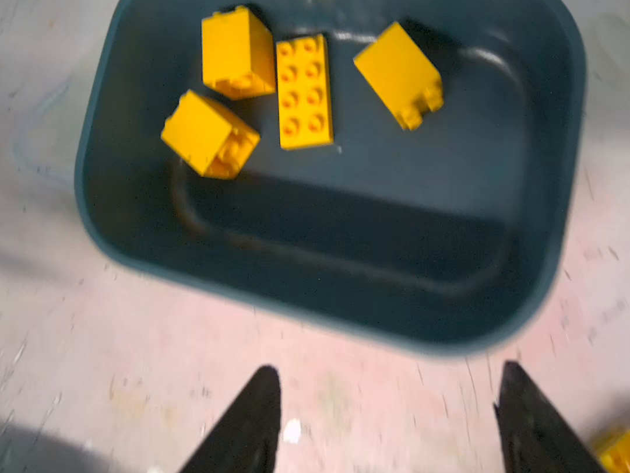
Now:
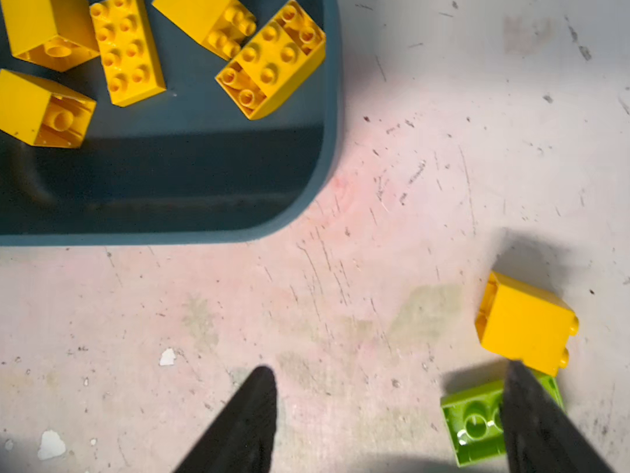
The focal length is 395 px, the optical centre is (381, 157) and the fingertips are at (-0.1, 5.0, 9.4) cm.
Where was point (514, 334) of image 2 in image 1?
out of view
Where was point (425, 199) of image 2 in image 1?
[618, 343]
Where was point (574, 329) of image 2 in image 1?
out of view
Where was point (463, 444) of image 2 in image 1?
out of view
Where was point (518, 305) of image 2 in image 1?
out of view
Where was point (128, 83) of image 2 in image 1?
[301, 129]
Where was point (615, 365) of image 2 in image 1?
out of view
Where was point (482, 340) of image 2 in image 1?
out of view
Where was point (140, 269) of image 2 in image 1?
[282, 328]
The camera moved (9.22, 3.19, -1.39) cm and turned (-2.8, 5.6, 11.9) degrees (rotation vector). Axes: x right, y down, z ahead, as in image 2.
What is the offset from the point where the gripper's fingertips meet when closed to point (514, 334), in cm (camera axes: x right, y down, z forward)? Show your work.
In image 1: out of view, so can't triangulate
Depth by eye ≈ 19.7 cm
Right of the camera ≈ 6.6 cm
Down from the camera ≈ 8.2 cm
From the fingertips = (right, down, depth) - fingertips = (6.6, 8.2, 19.7) - (-0.1, 5.0, 9.4) = (6.7, 3.2, 10.3) cm
Would closing now pinch that exact spot? no
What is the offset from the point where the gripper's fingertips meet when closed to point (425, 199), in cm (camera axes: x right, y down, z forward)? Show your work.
In image 1: (618, 343)
Lens distortion: small
Without the rotation = (618, 343) rotated by (2.8, -5.6, -11.9) degrees = (593, 266)
Parallax in x = 593 - 425 = 168 px
Pixels from centre = 593 - 381 = 212 px
Depth = (focal length * move right - pixels from centre * move ahead) / parallax = (395 * 9.22 - 212 * (-1.39)) / 168 = (3641.9 - (-294.68)) / 168 = 3936.58 / 168 = 23.4 cm
Right of the camera ≈ 2.6 cm
Down from the camera ≈ 2.3 cm
From the fingertips = (right, down, depth) - fingertips = (2.6, 2.3, 23.4) - (-0.1, 5.0, 9.4) = (2.7, -2.7, 14.0) cm
Would closing now pinch that exact spot? no
